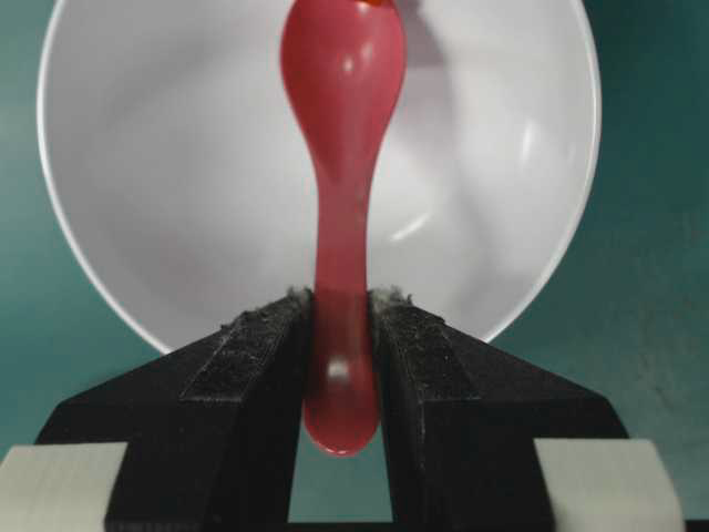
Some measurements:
Please determine whether the spoon @ x=340, y=211 is closer to the camera than point x=556, y=231. (yes/no)

yes

How far back from the lens is point x=499, y=274? Use millimeters.

about 201 mm

Given point x=78, y=54 and point x=586, y=361, return the one closer to the camera.

point x=78, y=54

Tell me how far into the scene point x=393, y=174 sits, measured from the camera. Use millimeters.

about 234 mm

